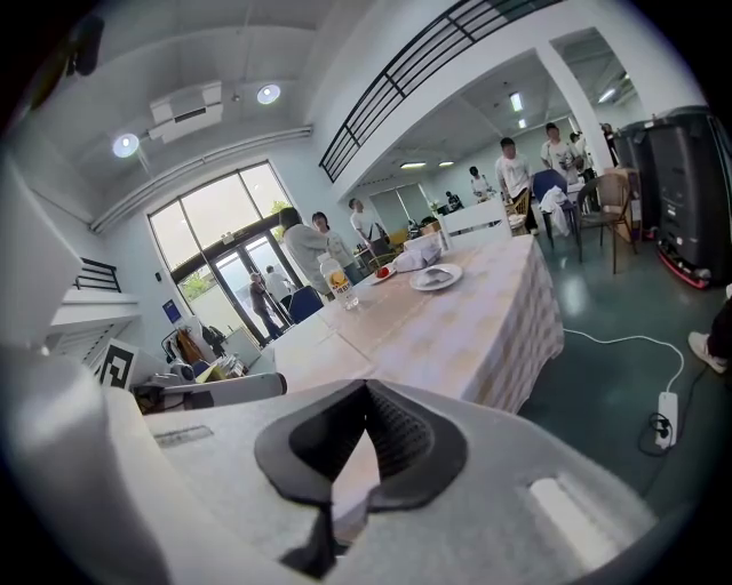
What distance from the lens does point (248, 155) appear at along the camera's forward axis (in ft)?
10.16

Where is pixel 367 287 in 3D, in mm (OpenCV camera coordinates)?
(3, -20, 687)

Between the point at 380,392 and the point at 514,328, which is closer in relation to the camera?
the point at 380,392

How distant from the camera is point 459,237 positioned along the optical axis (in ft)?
2.73

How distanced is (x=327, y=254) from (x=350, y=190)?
14.182ft

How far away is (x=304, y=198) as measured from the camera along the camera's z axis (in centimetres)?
387.8

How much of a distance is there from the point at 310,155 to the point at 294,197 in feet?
4.62

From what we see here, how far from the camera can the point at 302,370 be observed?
0.33 metres

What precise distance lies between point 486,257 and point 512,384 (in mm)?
302

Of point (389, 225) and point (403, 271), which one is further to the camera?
point (389, 225)

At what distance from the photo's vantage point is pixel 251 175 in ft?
11.05

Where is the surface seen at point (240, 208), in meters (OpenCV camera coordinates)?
(-2.984, -1.986, 3.323)

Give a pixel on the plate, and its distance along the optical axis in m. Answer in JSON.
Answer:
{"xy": [453, 272], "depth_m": 0.384}

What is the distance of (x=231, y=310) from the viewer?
10.765 ft

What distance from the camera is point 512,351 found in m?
0.20

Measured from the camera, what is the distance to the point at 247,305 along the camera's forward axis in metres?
3.50

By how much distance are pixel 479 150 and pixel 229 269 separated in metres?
7.11

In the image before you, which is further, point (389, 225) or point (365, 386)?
point (389, 225)
